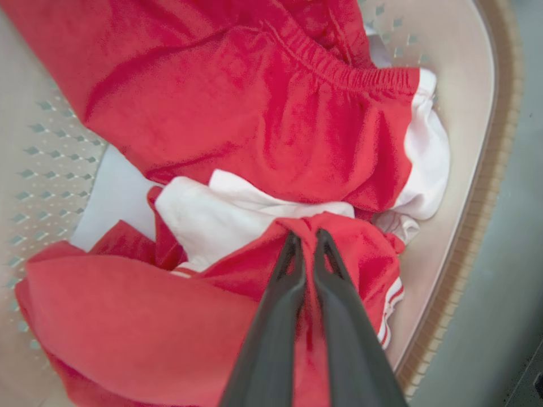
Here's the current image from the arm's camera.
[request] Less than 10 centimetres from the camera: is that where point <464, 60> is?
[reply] no
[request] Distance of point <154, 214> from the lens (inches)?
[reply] That's 7.7 inches.
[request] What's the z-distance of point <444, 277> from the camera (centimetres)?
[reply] That's 12.4 centimetres.
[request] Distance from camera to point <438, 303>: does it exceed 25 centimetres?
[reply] no
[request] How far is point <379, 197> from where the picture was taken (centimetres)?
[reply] Close to 14.4 centimetres.
